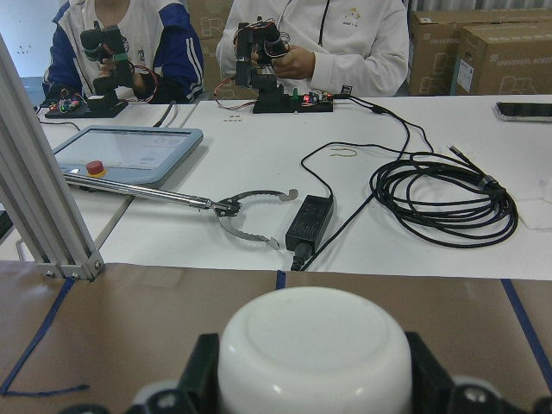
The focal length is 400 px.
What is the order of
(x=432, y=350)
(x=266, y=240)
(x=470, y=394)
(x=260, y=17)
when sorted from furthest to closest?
(x=260, y=17) > (x=266, y=240) > (x=432, y=350) > (x=470, y=394)

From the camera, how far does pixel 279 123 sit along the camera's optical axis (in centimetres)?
92.9

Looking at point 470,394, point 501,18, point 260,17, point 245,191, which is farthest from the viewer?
point 501,18

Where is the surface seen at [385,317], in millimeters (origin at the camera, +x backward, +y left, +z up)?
(-132, -34, -37)

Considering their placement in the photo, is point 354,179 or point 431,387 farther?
point 354,179

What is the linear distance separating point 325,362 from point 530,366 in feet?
1.060

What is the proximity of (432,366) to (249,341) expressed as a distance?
58 mm

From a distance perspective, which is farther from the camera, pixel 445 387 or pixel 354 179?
pixel 354 179

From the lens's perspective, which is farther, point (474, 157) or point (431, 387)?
point (474, 157)

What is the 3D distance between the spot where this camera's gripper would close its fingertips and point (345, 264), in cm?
41.0

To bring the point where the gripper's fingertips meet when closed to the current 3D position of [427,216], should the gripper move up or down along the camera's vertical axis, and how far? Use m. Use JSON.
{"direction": "up", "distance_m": 0.042}

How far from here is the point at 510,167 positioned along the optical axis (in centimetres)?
71.8

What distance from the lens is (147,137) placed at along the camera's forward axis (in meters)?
0.847

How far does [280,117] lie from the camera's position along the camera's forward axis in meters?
0.955

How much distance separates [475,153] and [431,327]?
1.627ft

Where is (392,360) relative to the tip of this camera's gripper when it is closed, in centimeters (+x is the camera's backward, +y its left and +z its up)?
(4.6, -2.1, 1.5)

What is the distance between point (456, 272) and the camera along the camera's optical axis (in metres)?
0.537

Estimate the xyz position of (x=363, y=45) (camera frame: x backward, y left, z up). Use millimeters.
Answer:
(-1216, -253, 486)

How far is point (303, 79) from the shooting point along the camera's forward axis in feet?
4.065

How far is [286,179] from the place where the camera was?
73.8 centimetres

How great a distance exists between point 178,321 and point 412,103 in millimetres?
793

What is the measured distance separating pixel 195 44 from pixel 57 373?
1210 mm

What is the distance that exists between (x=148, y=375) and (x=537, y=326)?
1.194ft

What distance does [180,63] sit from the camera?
1.311m

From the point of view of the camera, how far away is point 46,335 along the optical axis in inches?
15.91

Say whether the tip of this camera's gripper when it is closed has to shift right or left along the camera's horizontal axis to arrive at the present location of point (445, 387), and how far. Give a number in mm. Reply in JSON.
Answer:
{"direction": "right", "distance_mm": 36}

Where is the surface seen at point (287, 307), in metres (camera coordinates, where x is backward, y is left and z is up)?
(-0.136, -0.002, -0.035)
